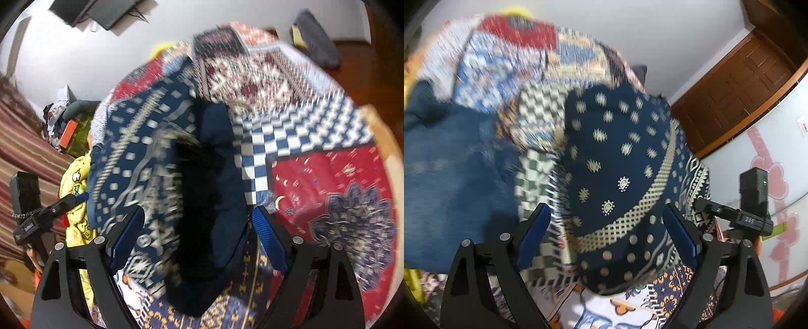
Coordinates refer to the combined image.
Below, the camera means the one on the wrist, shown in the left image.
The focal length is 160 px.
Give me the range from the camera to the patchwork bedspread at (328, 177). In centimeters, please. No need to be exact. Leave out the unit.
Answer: 10
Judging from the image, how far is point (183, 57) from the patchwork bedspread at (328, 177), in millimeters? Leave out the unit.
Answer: 373
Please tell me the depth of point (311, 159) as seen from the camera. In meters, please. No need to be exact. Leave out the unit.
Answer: 0.12
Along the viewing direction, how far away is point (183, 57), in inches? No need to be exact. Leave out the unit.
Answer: 12
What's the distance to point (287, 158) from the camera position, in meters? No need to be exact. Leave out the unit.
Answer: 0.13
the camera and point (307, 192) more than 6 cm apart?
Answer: yes
